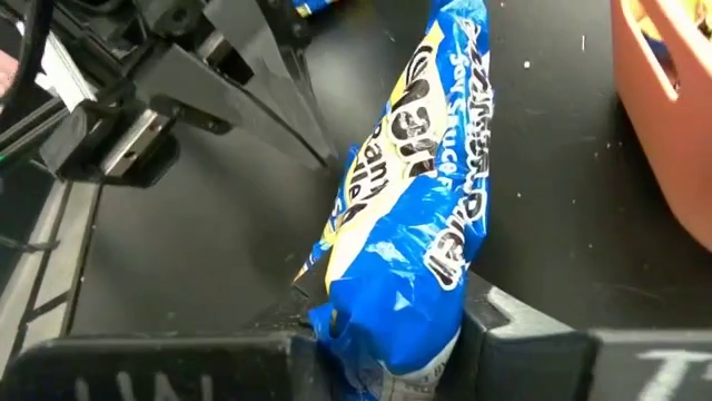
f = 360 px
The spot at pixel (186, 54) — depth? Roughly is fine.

approx. 0.15m

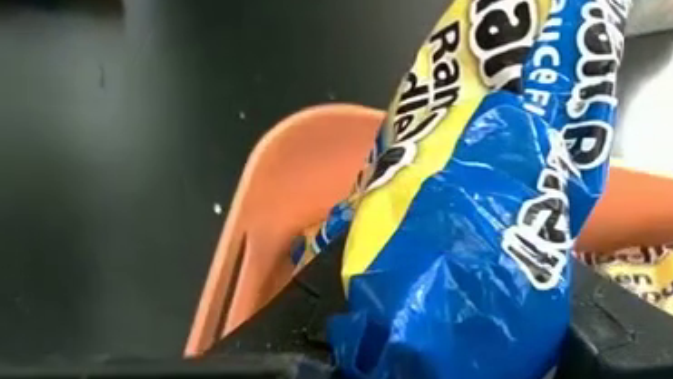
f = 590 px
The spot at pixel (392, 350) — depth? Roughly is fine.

approx. 0.06m

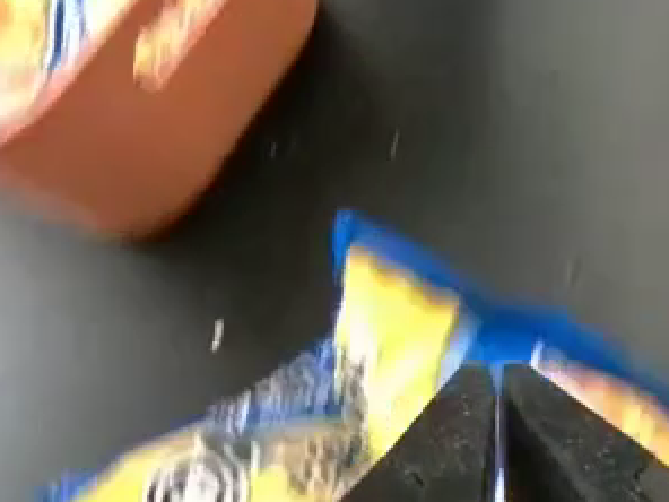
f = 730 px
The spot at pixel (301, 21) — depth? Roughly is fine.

approx. 0.25m

